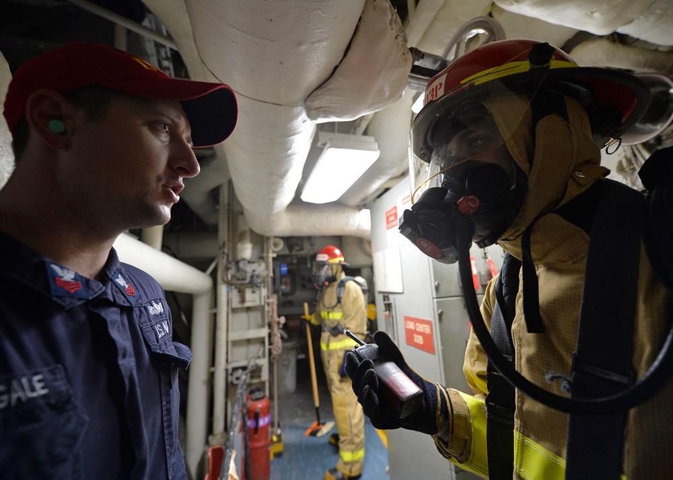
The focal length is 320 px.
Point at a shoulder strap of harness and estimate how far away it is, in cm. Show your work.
Position in the image: (587, 333)
Opposite edges: (511, 476), (618, 184)
Span in pixels = sqrt((618 - 511)^2 + (476 - 184)^2) = 311 px
True span: about 40.0 cm
Distance = focal length * true span / span in pixels = 320 * 40.0 / 311 = 41.2 cm
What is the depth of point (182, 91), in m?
0.471
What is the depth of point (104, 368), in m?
0.422
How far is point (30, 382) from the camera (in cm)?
35.0
